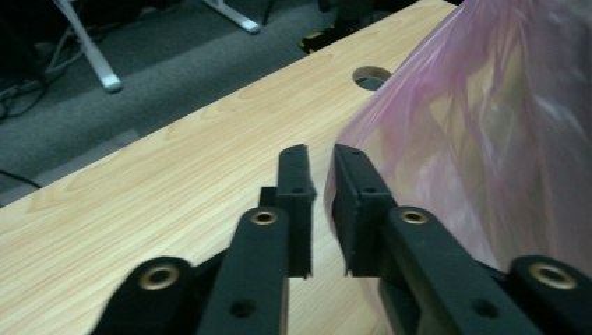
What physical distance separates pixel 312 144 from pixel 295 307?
0.148 metres

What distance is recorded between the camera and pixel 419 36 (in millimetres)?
420

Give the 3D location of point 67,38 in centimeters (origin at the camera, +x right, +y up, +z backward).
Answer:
(-113.6, 64.4, -149.5)

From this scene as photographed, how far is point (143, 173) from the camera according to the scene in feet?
0.880

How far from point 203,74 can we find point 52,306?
1.373m

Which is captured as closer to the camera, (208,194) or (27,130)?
(208,194)

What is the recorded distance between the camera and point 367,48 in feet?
1.315

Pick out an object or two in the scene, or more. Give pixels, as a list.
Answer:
- bag (482, 131)

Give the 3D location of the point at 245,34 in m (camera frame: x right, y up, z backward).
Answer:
(-0.280, 0.735, -1.662)

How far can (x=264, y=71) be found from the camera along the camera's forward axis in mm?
1460

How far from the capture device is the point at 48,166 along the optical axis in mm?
1096

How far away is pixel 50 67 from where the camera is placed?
1.429m

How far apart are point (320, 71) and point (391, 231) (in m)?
0.323

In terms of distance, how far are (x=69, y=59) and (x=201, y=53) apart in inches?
25.14

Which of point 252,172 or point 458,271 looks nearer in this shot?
point 458,271

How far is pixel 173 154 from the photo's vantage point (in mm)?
282

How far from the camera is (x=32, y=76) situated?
121.3cm

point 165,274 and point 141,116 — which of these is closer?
point 165,274
